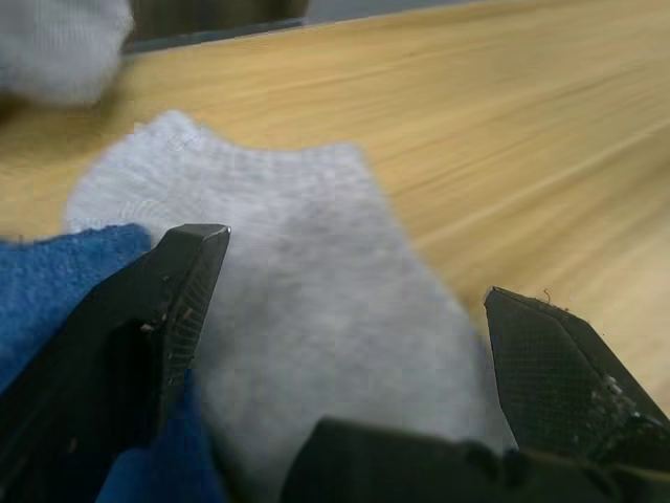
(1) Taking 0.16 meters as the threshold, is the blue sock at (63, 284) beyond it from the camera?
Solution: nope
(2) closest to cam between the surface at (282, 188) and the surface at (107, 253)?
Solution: the surface at (107, 253)
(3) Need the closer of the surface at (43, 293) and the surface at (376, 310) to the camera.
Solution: the surface at (43, 293)
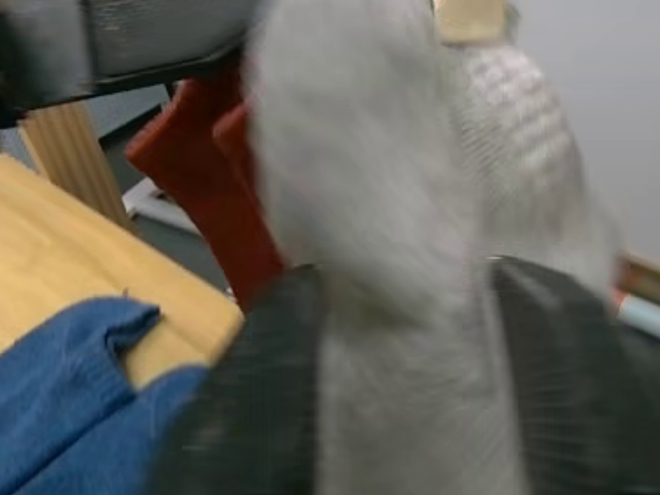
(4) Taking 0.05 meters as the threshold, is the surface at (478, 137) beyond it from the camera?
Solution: yep
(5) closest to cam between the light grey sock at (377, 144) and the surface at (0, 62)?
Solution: the light grey sock at (377, 144)
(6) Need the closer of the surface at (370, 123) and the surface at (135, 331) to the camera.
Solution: the surface at (370, 123)
